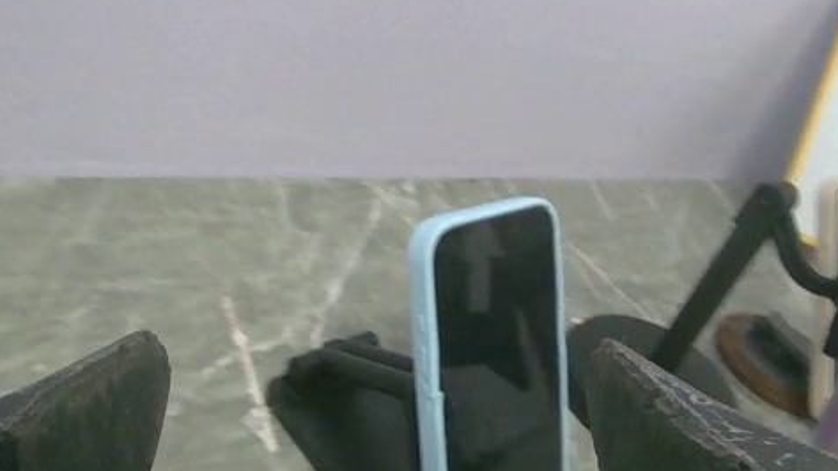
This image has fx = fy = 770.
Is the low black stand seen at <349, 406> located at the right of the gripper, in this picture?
no
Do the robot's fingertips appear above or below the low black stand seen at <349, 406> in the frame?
above
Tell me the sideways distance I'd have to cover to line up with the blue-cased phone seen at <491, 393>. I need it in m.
0.038 m to the right
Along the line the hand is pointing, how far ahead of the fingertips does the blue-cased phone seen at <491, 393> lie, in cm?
6.8 cm
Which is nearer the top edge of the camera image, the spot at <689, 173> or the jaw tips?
the spot at <689, 173>
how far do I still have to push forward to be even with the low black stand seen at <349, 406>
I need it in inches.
4.0 in
